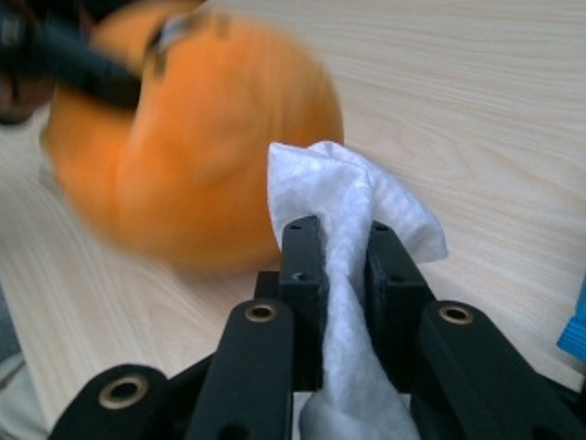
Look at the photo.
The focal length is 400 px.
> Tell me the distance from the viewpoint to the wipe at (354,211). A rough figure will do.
around 0.10 m
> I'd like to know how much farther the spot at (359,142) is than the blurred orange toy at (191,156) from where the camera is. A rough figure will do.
around 0.12 m
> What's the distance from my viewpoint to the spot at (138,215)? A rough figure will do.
around 0.14 m
